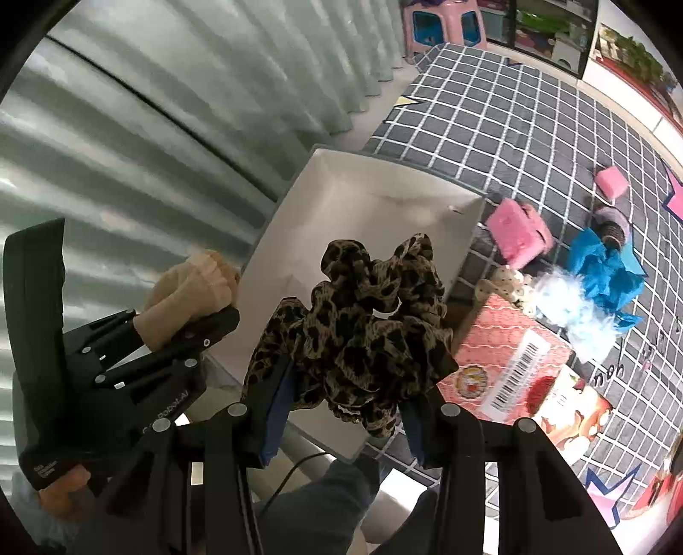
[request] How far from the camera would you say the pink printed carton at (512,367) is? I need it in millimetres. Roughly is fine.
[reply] 132 millimetres
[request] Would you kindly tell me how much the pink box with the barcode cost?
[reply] I'm sorry, but I can't tell the price of the box from this photo.
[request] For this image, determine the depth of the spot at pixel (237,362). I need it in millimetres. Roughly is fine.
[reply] 272 millimetres
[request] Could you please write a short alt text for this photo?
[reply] A gripper holds a bunched leopard-print fabric item over a white bin, beside a grey grid-patterned surface with assorted objects.
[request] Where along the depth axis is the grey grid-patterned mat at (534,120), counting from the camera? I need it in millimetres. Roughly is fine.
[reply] 279 millimetres
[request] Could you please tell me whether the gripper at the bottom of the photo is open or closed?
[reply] Open, with its jaws apart.
